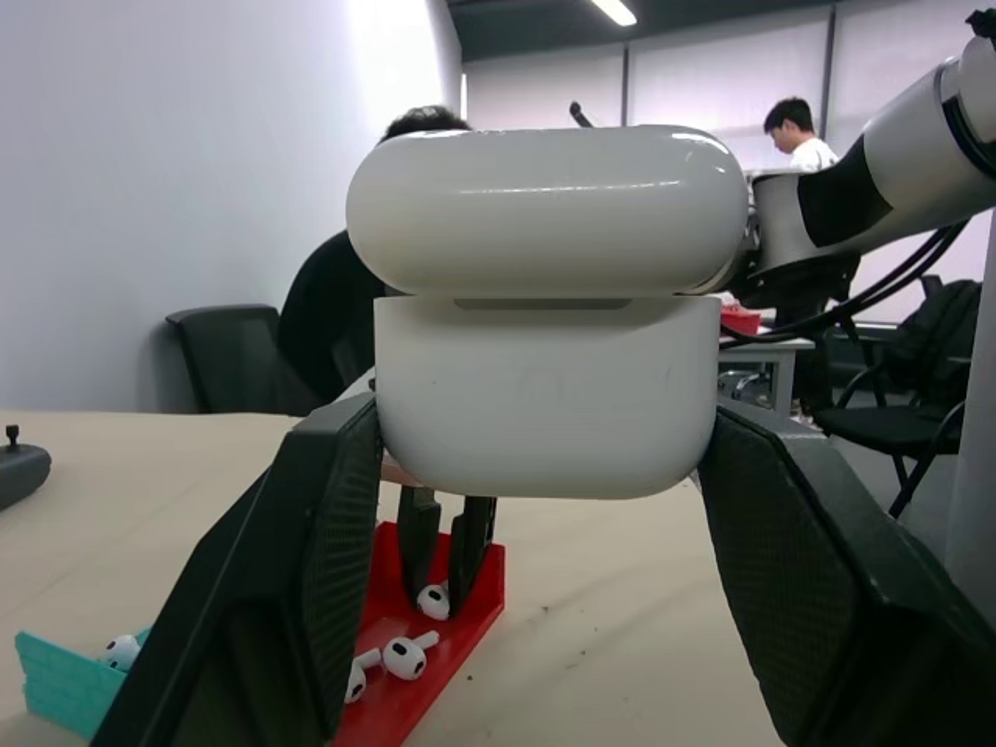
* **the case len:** 5.0 cm
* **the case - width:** 2.7 cm
